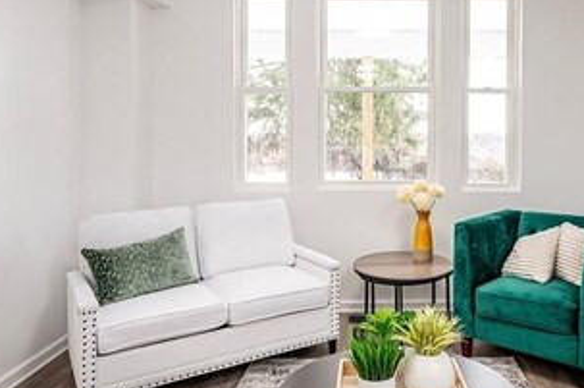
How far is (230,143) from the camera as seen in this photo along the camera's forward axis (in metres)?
4.32

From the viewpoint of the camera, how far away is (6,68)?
10.8ft

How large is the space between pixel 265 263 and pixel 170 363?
0.97 meters

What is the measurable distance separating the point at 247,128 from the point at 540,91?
7.52 ft

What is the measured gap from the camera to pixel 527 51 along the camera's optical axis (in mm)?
3936

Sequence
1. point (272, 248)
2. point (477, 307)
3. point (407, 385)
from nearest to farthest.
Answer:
1. point (407, 385)
2. point (477, 307)
3. point (272, 248)

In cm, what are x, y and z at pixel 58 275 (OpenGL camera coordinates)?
(-146, -51, -383)

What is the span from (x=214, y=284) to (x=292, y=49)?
189 cm

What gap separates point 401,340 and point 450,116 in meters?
2.67

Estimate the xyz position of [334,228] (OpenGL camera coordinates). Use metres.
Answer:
(0.35, -0.26, -4.25)

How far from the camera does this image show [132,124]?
405 centimetres

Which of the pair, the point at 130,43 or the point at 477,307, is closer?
the point at 477,307

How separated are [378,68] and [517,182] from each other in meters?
1.40

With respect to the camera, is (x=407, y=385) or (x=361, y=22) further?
(x=361, y=22)

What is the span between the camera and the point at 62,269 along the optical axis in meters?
3.89

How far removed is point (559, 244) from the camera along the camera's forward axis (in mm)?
3083

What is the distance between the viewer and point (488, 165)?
13.6 feet

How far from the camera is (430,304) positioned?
4018 mm

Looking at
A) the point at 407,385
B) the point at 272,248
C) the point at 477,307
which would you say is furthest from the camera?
the point at 272,248

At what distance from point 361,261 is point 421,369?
6.46ft

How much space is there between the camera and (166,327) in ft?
9.61

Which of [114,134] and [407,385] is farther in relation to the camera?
[114,134]

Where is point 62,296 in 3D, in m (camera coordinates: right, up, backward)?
(-1.46, -0.66, -3.91)
